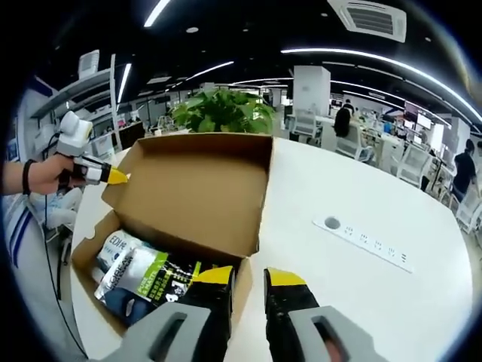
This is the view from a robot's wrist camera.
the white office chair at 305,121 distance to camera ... 279.0 centimetres
